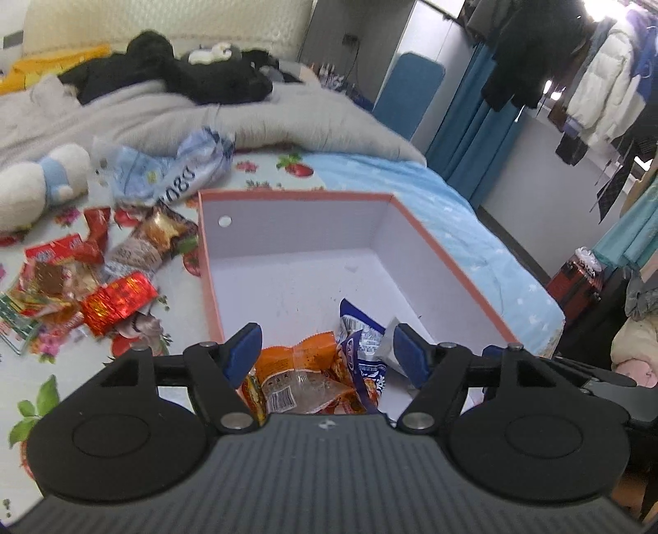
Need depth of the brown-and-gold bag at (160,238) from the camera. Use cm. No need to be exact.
Around 38 centimeters.
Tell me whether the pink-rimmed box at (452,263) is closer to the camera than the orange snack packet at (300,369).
No.
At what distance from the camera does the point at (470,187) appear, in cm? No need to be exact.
Around 213 centimeters.
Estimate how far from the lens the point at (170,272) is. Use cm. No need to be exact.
Around 39 centimeters.
